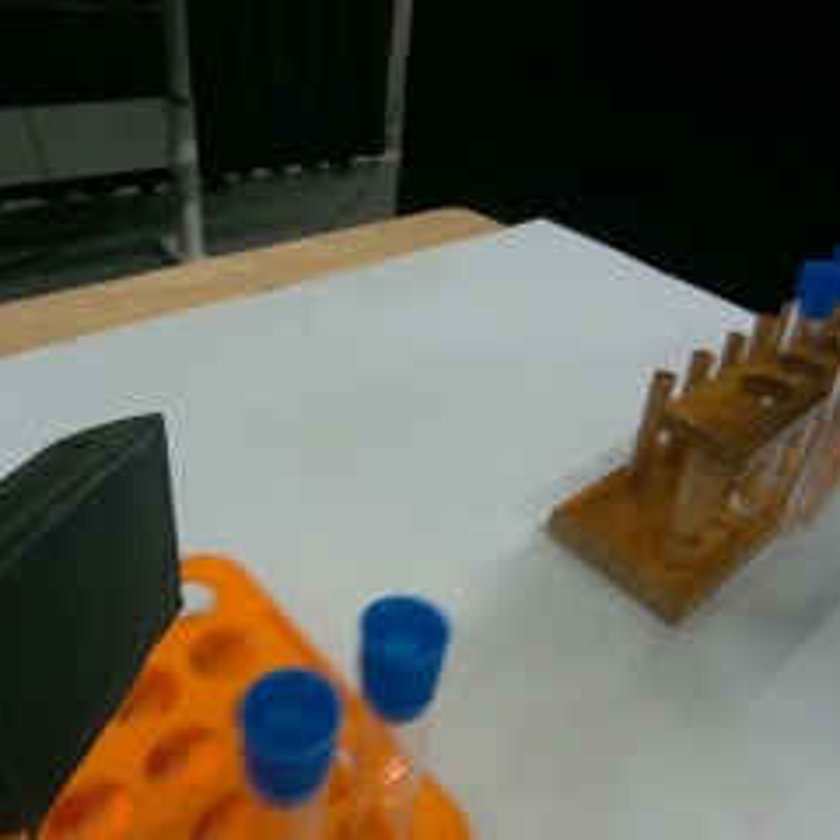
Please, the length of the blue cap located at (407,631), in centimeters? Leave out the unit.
2.2
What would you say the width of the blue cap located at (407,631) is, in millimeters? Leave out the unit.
14
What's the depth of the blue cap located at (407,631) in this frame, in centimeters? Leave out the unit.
13.6
